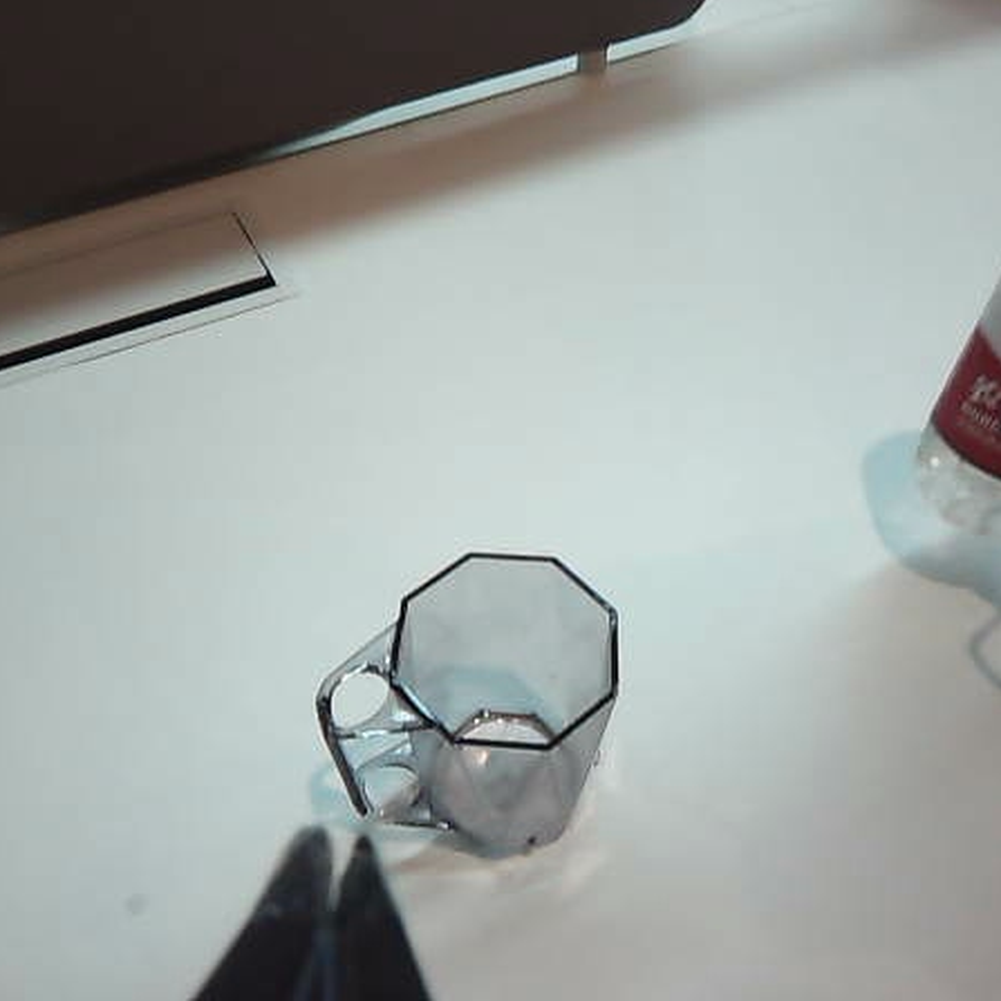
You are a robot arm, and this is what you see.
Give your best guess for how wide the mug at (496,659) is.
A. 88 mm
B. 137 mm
A
